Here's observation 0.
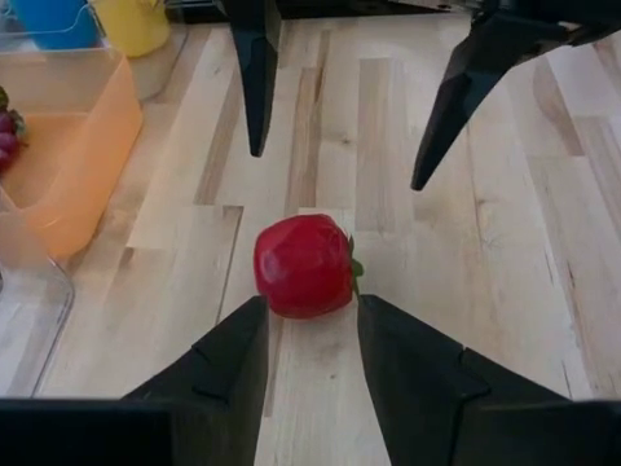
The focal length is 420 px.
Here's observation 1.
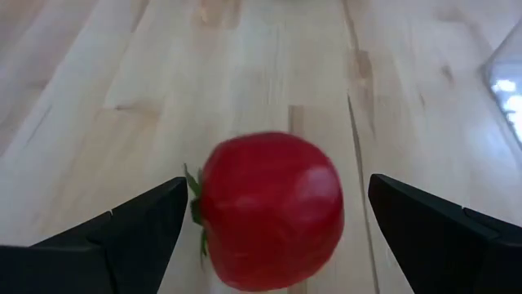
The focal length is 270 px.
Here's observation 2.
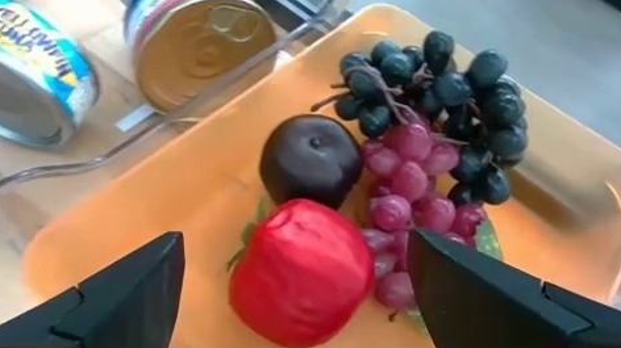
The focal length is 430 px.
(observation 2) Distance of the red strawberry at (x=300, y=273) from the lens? 7.0 in.
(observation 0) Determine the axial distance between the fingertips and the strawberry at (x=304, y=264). 4.6 in.
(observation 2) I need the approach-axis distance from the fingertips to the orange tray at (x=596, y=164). 5.2 in.
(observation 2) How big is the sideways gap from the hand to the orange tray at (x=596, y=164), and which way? 6.9 in right.
